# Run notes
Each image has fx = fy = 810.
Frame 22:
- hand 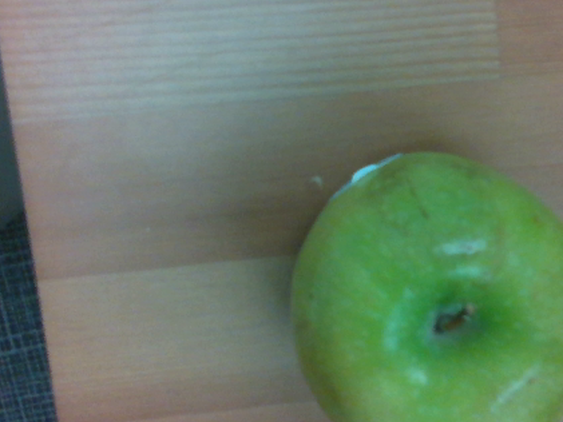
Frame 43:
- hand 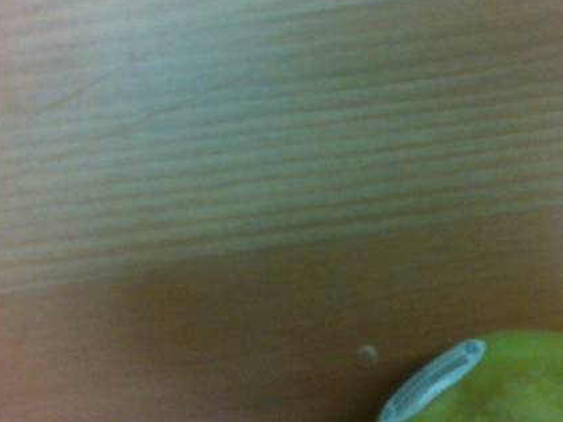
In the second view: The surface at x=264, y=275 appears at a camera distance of 141 mm.
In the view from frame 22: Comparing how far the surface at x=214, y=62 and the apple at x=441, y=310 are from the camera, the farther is the surface at x=214, y=62.
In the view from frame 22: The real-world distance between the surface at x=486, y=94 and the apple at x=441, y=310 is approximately 64 mm.
